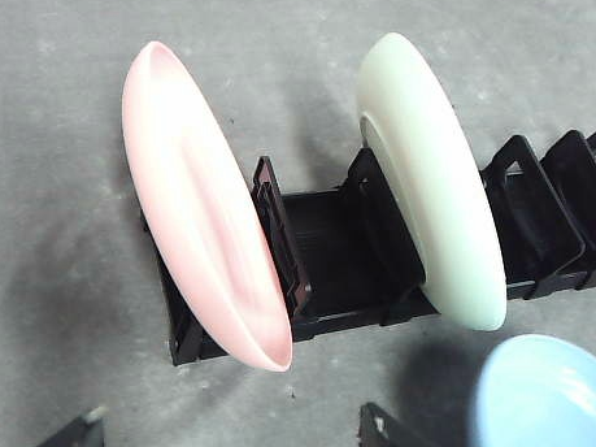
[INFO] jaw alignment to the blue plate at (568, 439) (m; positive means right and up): (+0.233, -0.177)
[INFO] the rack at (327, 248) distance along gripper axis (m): 0.334
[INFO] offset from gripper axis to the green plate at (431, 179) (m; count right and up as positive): (+0.102, +0.014)
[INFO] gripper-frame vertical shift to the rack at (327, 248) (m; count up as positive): -0.065
